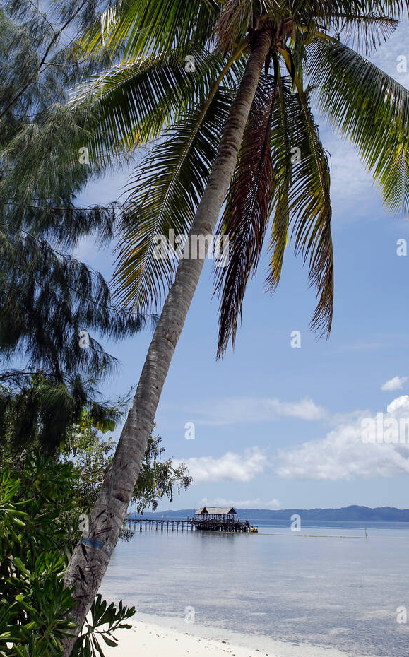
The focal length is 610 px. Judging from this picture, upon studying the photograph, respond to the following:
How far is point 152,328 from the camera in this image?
785 cm

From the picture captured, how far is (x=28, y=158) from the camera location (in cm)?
505

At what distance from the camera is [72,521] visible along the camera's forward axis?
16.0ft

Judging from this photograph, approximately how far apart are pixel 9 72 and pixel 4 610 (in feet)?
17.2

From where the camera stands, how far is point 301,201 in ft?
25.4

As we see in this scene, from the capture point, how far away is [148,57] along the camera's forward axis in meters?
7.04

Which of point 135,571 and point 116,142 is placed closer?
point 116,142

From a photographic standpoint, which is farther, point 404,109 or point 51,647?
point 404,109

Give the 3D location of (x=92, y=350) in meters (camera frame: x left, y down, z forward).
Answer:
(1.28, 0.24, 7.00)

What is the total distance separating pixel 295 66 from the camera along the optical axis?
7161 millimetres

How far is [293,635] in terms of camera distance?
53.7ft

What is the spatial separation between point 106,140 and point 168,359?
3.77 m

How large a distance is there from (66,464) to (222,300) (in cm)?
341

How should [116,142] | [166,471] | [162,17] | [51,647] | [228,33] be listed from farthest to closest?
[166,471]
[116,142]
[162,17]
[228,33]
[51,647]

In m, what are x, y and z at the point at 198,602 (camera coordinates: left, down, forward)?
(0.21, 9.14, 21.36)

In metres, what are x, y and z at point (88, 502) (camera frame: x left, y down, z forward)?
(2.19, 3.26, 11.80)

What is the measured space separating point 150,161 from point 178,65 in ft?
4.13

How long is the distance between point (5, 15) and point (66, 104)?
112cm

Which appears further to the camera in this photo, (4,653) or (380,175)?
(380,175)

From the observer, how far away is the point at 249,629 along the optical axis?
17249 millimetres

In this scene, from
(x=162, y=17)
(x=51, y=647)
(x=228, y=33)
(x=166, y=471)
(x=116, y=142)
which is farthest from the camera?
(x=166, y=471)

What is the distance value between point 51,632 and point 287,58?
6180 mm

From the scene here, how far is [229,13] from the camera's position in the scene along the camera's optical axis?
505 cm
